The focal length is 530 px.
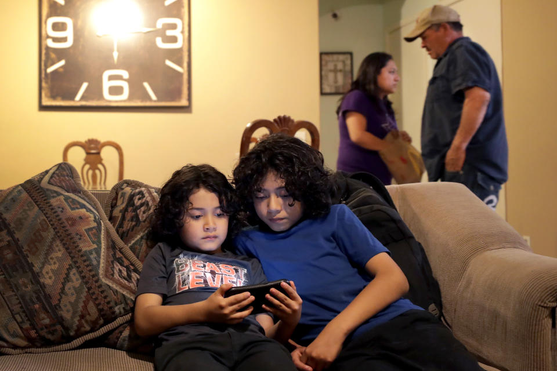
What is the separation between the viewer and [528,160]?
4.05 m

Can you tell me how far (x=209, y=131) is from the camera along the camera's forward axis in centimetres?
399

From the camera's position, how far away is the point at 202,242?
135 centimetres

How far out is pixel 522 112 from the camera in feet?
13.4

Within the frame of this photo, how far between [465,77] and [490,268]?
176 cm

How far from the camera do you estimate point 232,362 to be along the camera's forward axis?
1.12m

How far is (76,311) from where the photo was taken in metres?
1.34

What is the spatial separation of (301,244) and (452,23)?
7.17 feet

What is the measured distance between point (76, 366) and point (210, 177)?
561 mm

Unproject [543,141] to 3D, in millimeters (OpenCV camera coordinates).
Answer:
(2010, -332, 3988)

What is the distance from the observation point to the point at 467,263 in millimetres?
1461

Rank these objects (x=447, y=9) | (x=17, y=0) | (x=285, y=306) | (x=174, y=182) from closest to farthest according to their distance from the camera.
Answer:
1. (x=285, y=306)
2. (x=174, y=182)
3. (x=447, y=9)
4. (x=17, y=0)

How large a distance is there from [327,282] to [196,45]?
303 cm

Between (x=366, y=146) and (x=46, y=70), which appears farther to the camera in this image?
(x=46, y=70)

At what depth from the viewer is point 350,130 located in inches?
119

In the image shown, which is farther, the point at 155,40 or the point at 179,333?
the point at 155,40

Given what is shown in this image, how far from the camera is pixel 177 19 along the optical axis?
3.93 m

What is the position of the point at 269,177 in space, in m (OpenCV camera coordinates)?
(-0.02, -0.02, 1.38)

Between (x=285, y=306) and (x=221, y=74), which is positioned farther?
(x=221, y=74)

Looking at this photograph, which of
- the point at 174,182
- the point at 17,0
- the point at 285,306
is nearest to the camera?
the point at 285,306

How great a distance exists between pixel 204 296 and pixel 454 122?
7.39 ft

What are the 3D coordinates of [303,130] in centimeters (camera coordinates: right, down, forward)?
(19, -41, 387)

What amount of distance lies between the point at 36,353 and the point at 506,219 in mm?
3671
